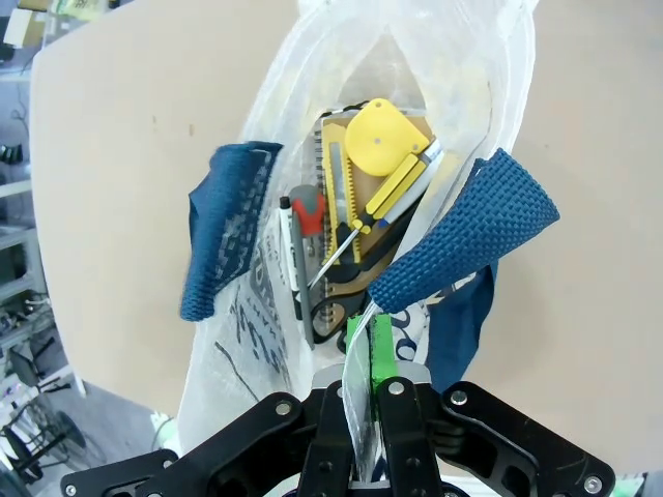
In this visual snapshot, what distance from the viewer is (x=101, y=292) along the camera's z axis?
0.528 m

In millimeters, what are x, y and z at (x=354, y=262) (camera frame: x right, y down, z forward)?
(27, 3, 353)

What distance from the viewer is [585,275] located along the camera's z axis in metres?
0.298

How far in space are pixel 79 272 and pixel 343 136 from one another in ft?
1.627

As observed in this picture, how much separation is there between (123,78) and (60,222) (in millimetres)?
279

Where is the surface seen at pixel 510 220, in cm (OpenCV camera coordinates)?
(5.7, -1.2, 10.8)

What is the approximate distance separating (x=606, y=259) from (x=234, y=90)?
1.391 ft

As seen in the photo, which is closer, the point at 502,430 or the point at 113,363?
the point at 502,430

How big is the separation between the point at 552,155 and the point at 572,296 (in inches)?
5.24

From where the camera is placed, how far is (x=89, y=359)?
0.583 metres

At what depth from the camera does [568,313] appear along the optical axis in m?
0.310

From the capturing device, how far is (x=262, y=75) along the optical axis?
374 millimetres

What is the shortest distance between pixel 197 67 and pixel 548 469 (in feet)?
1.571

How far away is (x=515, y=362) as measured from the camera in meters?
0.336

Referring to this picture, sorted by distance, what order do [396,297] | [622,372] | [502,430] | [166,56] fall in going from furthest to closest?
[166,56] > [622,372] > [396,297] > [502,430]

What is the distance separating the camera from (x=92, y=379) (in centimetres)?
59.5

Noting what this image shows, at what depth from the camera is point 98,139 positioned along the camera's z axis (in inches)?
18.67

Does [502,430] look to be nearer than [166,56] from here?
Yes

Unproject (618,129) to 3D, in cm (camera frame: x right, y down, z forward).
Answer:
(27.2, -12.1, 26.1)

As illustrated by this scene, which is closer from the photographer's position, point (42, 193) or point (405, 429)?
point (405, 429)

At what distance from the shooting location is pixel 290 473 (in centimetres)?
9.9

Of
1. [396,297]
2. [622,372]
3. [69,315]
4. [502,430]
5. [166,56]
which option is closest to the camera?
[502,430]

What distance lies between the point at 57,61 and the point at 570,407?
0.921 meters
